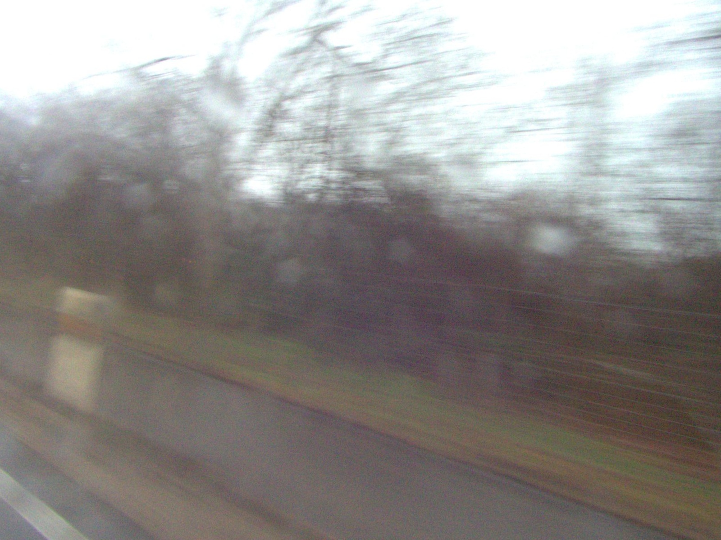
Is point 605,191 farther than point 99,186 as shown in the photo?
No

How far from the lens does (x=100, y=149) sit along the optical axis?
39.0ft

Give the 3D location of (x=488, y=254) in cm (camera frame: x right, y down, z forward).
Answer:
(237, -28, 815)

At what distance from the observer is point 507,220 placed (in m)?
8.40

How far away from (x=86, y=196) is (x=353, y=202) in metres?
7.75

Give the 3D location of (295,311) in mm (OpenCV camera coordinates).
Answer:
(-1486, 913, 10197)

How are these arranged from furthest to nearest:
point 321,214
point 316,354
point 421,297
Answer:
1. point 321,214
2. point 316,354
3. point 421,297

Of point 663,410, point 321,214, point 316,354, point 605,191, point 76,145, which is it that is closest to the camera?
point 605,191

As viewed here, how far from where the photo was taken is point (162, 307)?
1211 centimetres

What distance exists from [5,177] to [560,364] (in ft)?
64.7

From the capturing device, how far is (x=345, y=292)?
9.39 meters

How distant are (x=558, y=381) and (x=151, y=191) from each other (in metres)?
13.0

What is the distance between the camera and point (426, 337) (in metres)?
8.29

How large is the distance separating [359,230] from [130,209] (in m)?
8.44

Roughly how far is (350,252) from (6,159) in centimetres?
1447

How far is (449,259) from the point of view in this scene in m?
10.5

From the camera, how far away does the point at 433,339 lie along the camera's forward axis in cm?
1020

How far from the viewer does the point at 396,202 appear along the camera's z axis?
8.25 meters

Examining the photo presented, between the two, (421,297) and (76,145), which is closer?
(421,297)

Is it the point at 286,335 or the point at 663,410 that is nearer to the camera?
the point at 663,410

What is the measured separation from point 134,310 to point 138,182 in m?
3.67

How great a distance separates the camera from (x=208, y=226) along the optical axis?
1100 cm

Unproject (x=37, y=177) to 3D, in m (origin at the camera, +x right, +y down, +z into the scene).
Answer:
(-9.72, -2.67, 13.75)
